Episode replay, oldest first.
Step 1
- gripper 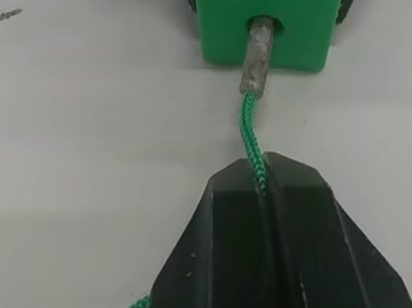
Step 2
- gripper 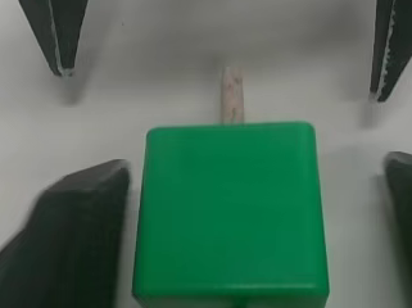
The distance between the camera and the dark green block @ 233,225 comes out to 3.0 in.
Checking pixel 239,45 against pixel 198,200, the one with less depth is pixel 198,200.
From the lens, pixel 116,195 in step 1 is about 4.0 in away.
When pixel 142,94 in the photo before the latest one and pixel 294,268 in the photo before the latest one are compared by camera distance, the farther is pixel 142,94 in the photo before the latest one.
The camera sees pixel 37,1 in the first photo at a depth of 5.2 in.
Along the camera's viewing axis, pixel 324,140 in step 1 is 4.2 in out.
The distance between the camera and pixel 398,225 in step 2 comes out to 3.9 in.
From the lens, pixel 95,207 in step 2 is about 3.1 in away.
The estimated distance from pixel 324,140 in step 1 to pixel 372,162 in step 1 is 0.4 in.
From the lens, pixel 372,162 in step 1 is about 4.0 in away.
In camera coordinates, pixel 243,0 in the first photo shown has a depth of 3.8 in.
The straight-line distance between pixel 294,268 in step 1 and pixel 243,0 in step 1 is 2.1 in.
